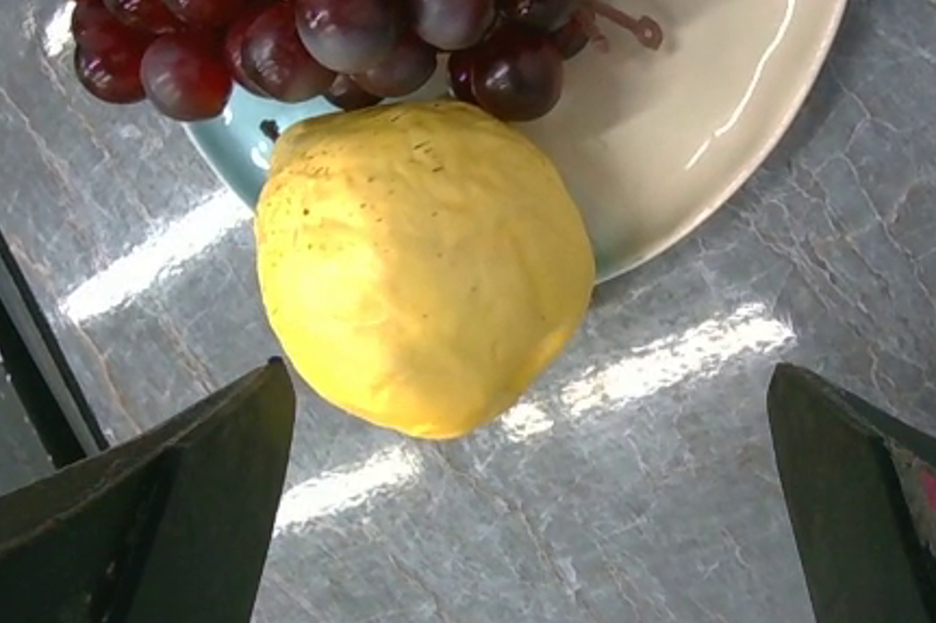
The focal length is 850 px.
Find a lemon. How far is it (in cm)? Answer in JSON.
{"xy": [426, 257], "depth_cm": 16.3}
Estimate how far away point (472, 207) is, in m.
0.169
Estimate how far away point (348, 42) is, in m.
0.159
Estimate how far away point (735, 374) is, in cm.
22.6
